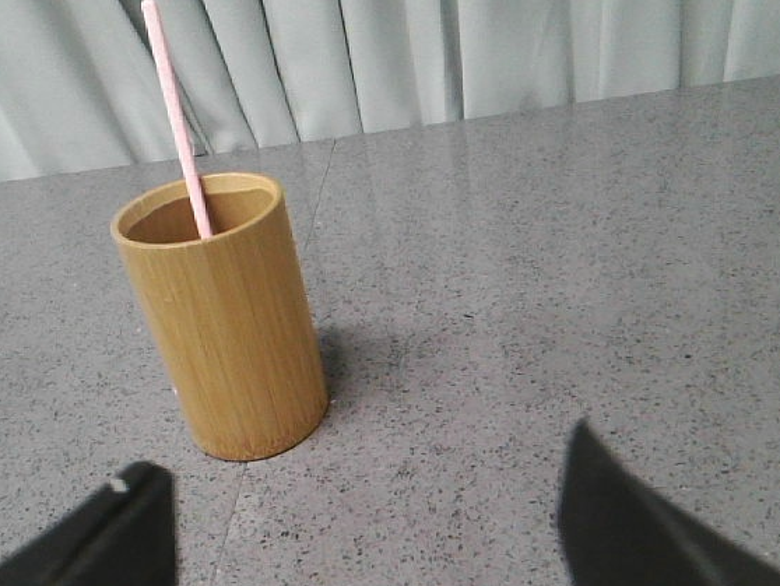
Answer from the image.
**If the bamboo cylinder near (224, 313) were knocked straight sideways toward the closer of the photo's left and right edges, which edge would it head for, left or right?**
left

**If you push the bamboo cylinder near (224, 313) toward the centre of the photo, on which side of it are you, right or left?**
left

